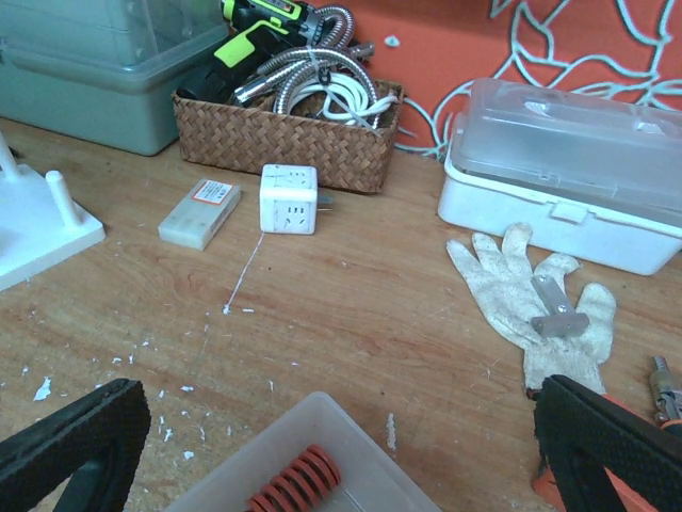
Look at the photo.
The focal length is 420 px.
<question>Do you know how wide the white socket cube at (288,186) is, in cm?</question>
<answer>5.6 cm.</answer>
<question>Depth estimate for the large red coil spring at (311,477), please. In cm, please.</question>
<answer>24.3 cm.</answer>
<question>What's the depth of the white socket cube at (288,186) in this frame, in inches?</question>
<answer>16.3 in.</answer>
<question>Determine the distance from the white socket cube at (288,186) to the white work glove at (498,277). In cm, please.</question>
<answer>23.4 cm.</answer>
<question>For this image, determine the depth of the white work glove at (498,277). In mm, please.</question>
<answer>426 mm.</answer>
